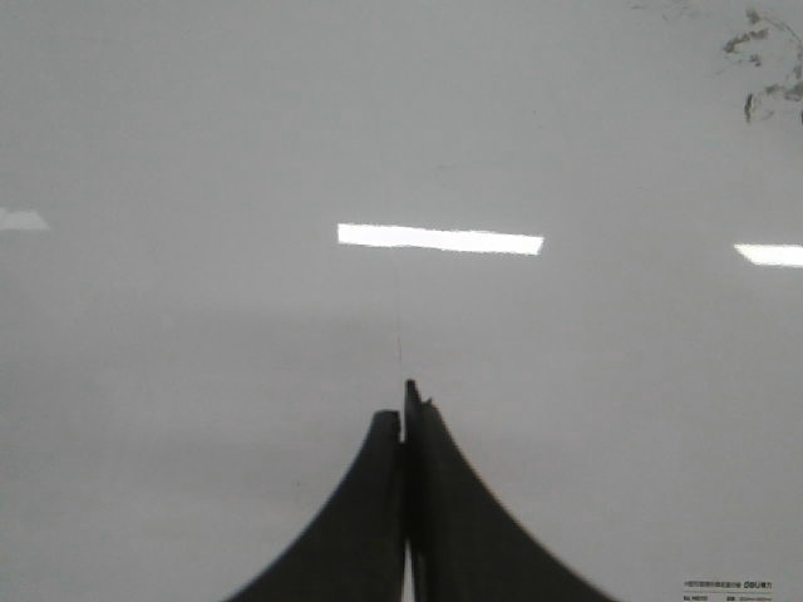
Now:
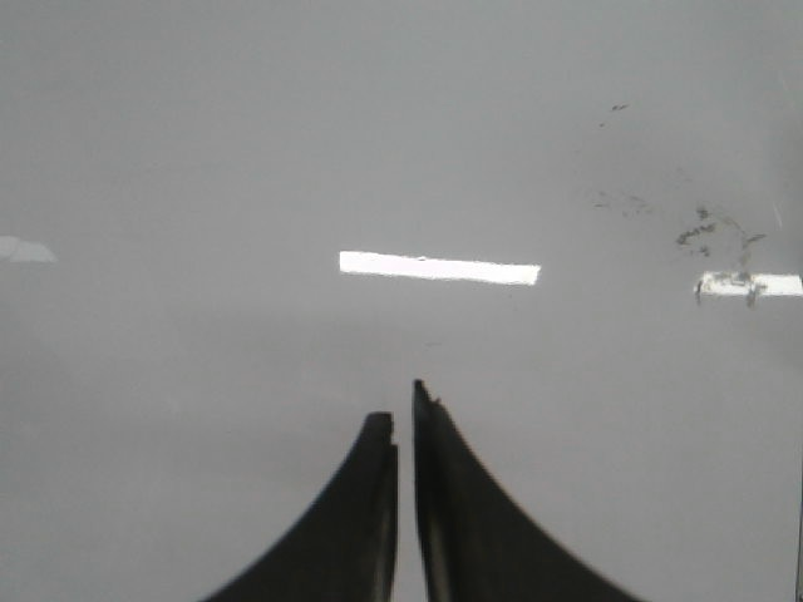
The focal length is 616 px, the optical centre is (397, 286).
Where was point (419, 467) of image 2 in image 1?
on the gripper
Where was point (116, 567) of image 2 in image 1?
[82, 421]
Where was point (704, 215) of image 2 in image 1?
[755, 18]
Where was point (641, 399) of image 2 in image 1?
[681, 230]
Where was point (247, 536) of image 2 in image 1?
[232, 385]
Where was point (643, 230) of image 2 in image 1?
[685, 34]
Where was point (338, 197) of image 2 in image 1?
out of view
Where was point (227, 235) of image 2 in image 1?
[203, 38]
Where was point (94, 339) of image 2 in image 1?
[52, 159]
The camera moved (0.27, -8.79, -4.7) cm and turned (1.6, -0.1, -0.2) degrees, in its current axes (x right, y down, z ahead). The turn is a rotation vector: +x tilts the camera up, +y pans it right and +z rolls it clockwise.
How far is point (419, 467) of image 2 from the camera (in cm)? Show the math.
In image 1: it moves with the camera, so can't triangulate
Depth by eye ≈ 9.1 cm
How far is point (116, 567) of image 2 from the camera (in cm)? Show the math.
In image 1: (82, 421)
Lens distortion: small
Corrected for the turn = (82, 421) rotated by (-1.6, 0.1, 0.2) degrees = (81, 438)
Parallax in y = 438 − 567 = -129 px
Pixels from centre = 438 − 286 = 152 px
Depth = (focal length × move down − pixels from centre × move ahead) ÷ parallax = (616 × (-8.79) − 152 × (-4.7)) ÷ (-129) = (-5414.64 − (-714.4)) ÷ (-129) = -4700.24 ÷ (-129) = 36.4 cm
